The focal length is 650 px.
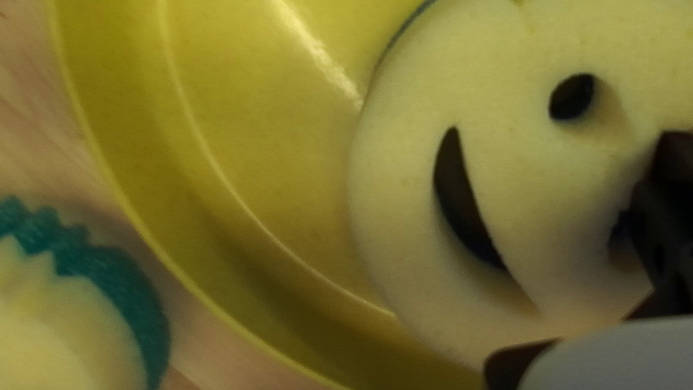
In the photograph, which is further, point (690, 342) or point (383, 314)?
point (383, 314)

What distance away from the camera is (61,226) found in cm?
21.5

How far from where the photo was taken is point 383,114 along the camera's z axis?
15.5 cm

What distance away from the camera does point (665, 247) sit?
0.12 m

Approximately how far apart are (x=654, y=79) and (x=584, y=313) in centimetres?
6.1

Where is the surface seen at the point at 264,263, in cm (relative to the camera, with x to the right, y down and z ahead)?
(-2.4, 2.0, 20.2)

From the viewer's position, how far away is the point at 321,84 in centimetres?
18.2

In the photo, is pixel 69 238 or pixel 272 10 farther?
pixel 69 238

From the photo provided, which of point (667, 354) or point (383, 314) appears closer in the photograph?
point (667, 354)

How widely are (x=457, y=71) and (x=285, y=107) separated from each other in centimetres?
5.8

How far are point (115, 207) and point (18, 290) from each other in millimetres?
37

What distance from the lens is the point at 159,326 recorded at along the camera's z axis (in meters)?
0.22

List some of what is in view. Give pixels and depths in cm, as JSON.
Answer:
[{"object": "pale yellow sponge", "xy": [536, 134], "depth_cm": 14.7}]

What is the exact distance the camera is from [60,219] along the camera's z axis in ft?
0.71

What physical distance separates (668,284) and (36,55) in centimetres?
17.6

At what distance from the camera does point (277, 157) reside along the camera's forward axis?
0.19 metres

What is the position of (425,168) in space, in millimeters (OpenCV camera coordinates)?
(19, -6, 156)

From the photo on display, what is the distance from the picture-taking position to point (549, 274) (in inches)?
6.20
